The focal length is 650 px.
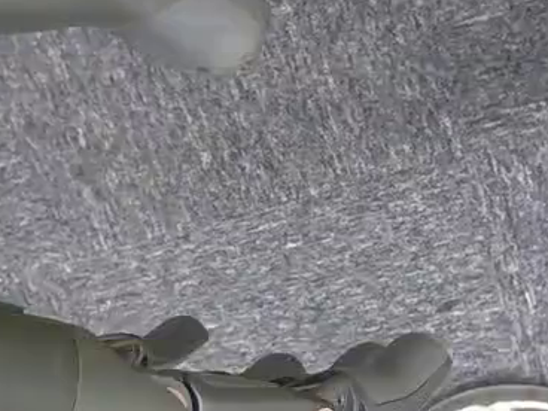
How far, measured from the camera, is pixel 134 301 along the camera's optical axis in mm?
790

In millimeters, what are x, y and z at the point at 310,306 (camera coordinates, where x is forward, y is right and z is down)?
(738, 41, 115)

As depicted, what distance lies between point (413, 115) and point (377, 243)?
0.470 ft

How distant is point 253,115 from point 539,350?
15.63 inches

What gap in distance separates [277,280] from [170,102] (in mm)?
233

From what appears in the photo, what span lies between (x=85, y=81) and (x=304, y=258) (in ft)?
1.036

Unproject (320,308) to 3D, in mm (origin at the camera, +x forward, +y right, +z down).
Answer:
(735, 53, 118)

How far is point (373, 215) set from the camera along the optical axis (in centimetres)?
69.0

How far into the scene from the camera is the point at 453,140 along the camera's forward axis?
649 millimetres

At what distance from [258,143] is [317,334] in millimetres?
231

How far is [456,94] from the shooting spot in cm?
63.6

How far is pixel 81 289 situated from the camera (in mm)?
802

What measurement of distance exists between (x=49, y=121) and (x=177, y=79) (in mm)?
168

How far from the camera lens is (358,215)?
0.694 m

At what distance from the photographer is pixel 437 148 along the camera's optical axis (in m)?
0.654

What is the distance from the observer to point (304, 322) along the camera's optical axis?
745mm

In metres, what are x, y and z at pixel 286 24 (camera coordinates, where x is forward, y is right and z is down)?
(0.653, 0.013, -0.184)

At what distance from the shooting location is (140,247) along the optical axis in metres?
0.766
